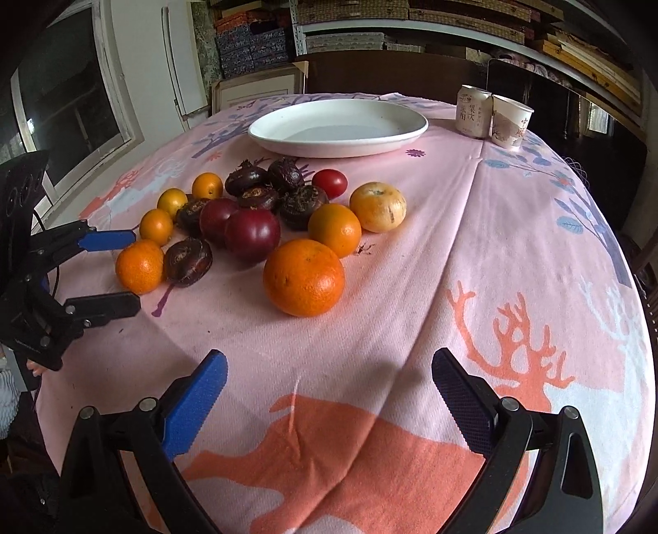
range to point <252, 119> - 47.0 cm
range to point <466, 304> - 14.1 cm
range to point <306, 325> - 14.4 cm
